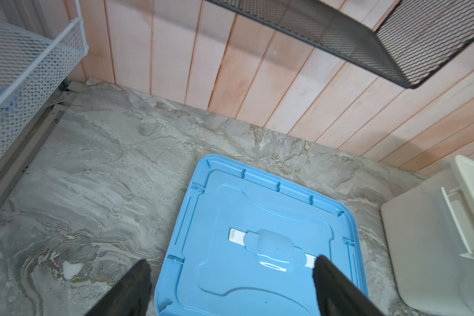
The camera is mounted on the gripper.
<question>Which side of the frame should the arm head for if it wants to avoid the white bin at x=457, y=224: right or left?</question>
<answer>left</answer>
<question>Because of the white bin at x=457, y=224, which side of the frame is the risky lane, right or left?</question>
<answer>right</answer>
